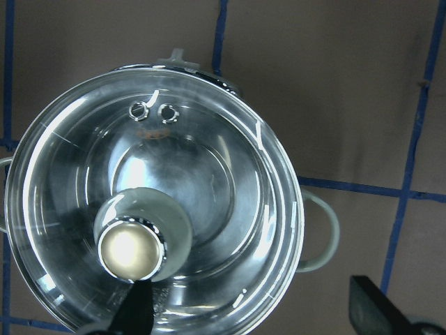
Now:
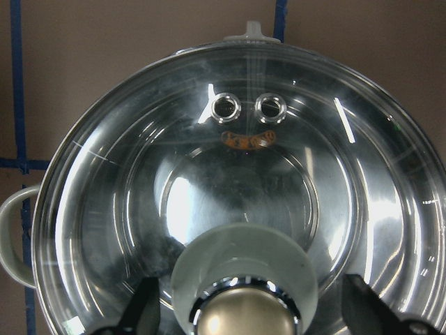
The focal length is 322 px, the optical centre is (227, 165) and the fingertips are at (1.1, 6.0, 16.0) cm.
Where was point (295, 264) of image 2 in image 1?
[176, 216]
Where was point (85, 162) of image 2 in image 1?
[49, 140]
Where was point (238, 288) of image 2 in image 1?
[133, 224]
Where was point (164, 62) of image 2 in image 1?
[103, 76]
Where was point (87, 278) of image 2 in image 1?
[45, 222]
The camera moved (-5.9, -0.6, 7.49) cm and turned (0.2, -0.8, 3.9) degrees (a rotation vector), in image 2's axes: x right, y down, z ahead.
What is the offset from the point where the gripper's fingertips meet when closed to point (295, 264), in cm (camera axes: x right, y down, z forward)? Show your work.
Match in image 1: (176, 216)
Lens distortion: small
Without the rotation = (176, 216) rotated by (-0.2, 0.8, -3.9) degrees = (184, 220)
Disparity in x = 184 - 295 = -111 px
Pixels from centre = 184 - 227 = -43 px
Depth = (focal length * move right - pixels from centre * move ahead) / disparity = (322 * (-5.9) - (-43) * 7.49) / (-111) = (-1899.8 - (-322.07)) / (-111) = -1577.73 / (-111) = 14.2 cm
Right of the camera = (x - centre x) * depth / focal length = (295 - 227) * 14.2 / 322 = 3.0 cm
Down from the camera = (y - centre y) * depth / focal length = (264 - 165) * 14.2 / 322 = 4.4 cm
Offset = (right, down, depth) - fingertips = (3.0, 4.4, 14.2) - (1.1, 6.0, 16.0) = (1.9, -1.6, -1.8) cm
Between the fingers? maybe
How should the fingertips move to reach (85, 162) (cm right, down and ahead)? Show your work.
Match in image 1: (49, 140)
Lens distortion: small
Without the rotation = (49, 140) rotated by (-0.2, 0.8, -3.9) degrees = (54, 153)
Disparity in x = 54 - 85 = -31 px
Pixels from centre = 54 - 227 = -173 px
Depth = (focal length * move right - pixels from centre * move ahead) / disparity = (322 * (-5.9) - (-173) * 7.49) / (-31) = (-1899.8 - (-1295.77)) / (-31) = -604.03 / (-31) = 19.5 cm
Right of the camera = (x - centre x) * depth / focal length = (85 - 227) * 19.5 / 322 = -8.6 cm
Down from the camera = (y - centre y) * depth / focal length = (162 - 165) * 19.5 / 322 = -0.2 cm
Offset = (right, down, depth) - fingertips = (-8.6, -0.2, 19.5) - (1.1, 6.0, 16.0) = (-9.7, -6.2, 3.5) cm
Between the fingers? no
